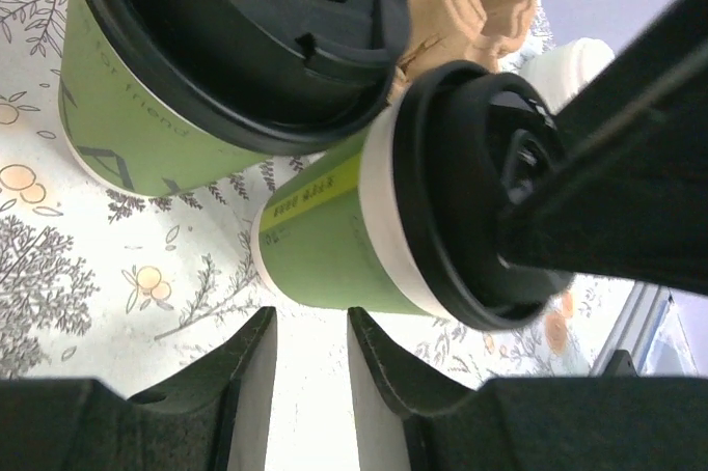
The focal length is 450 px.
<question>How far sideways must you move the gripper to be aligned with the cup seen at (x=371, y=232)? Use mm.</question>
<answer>17 to the right</answer>
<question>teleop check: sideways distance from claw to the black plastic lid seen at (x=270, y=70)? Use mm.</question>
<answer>8 to the left</answer>
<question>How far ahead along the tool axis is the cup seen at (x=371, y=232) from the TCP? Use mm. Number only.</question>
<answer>9</answer>
